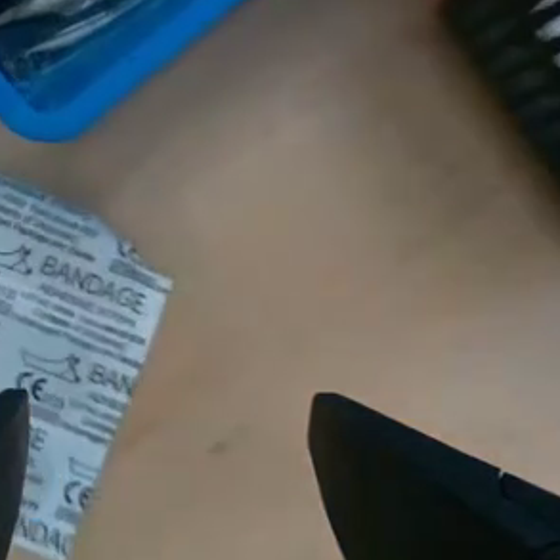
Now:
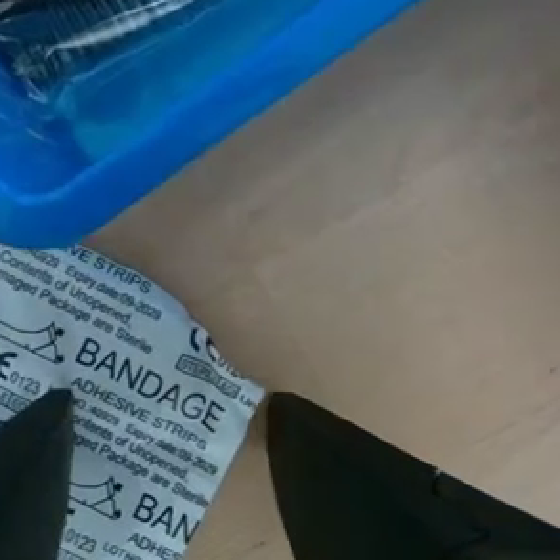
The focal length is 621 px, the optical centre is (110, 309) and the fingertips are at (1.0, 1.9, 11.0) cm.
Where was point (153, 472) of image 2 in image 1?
[101, 347]
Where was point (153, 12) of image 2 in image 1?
[93, 24]
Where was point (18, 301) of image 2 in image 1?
out of view
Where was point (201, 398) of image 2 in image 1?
[130, 291]
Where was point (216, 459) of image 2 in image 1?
[144, 333]
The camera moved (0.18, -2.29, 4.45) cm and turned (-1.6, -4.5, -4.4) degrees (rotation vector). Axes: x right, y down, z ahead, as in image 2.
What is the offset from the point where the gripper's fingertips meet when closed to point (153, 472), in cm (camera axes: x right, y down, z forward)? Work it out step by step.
In image 1: (101, 347)
Lens distortion: small
Without the rotation = (101, 347) rotated by (1.6, 4.5, 4.4) degrees = (148, 331)
Shift in y = 331 − 472 = -141 px
Pixels from centre = 331 − 309 = 22 px
Depth = (focal length × move down − pixels from centre × move ahead) / shift = (621 × (-2.29) − 22 × 4.45) / (-141) = (-1422.09 − 97.9) / (-141) = -1519.99 / (-141) = 10.8 cm
Right of the camera = (x − centre x) × depth / focal length = (153 − 110) × 10.8 / 621 = 0.7 cm
Down from the camera = (y − centre y) × depth / focal length = (472 − 309) × 10.8 / 621 = 2.8 cm
From the fingertips = (right, down, depth) − fingertips = (0.7, 2.8, 10.8) − (1.0, 1.9, 11.0) = (-0.3, 0.9, -0.2) cm
Between the fingers? yes
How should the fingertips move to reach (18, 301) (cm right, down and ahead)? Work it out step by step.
In image 1: out of view, so can't triangulate
Depth by eye ≈ 10.5 cm
Right of the camera = (x − centre x) × depth / focal length = (18 − 110) × 10.5 / 621 = -1.6 cm
Down from the camera = (y − centre y) × depth / focal length = (301 − 309) × 10.5 / 621 = -0.1 cm
From the fingertips = (right, down, depth) − fingertips = (-1.6, -0.1, 10.5) − (1.0, 1.9, 11.0) = (-2.6, -2.0, -0.5) cm
Between the fingers? no
